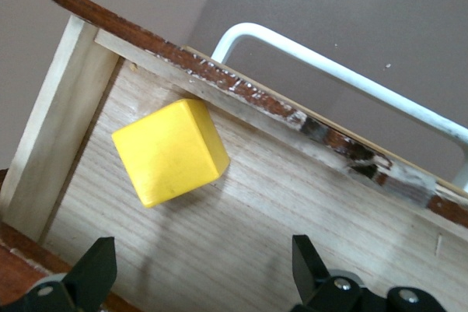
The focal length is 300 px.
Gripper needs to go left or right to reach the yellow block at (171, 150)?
Hmm, left.

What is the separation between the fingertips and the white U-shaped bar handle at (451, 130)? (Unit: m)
I estimate 0.139 meters.

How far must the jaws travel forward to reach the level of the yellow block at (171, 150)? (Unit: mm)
About 7 millimeters, forward only.

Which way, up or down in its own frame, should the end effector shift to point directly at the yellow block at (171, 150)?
You'd move up.

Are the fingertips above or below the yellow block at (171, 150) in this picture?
The fingertips appear below the yellow block at (171, 150) in the picture.

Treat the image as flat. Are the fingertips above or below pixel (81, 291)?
The fingertips appear above pixel (81, 291) in the image.

